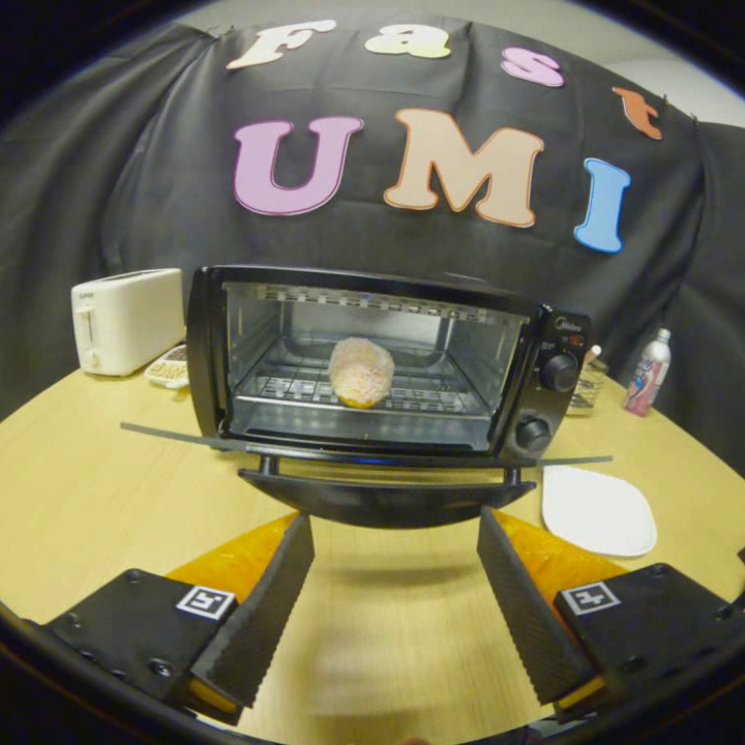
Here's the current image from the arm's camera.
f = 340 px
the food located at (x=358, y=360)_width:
0.055 m
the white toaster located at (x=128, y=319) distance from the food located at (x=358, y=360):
0.385 m
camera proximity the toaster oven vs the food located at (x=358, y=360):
The food
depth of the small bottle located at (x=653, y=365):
0.495 m
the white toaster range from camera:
0.371 m
